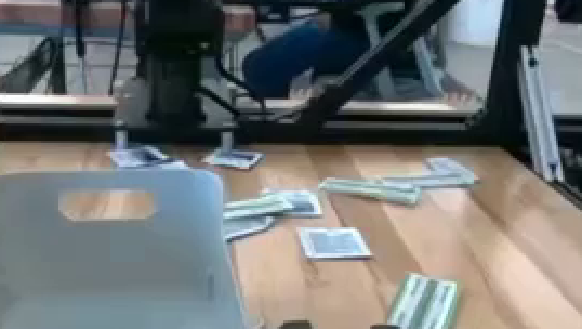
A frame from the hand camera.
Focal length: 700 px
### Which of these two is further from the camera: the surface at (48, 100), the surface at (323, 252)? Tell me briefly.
Probably the surface at (48, 100).

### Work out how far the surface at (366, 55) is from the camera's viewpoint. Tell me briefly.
I'd say 29.4 inches.

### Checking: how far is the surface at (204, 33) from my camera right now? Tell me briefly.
27.6 inches from the camera.

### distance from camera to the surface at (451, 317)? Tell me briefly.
The depth is 17.1 inches.

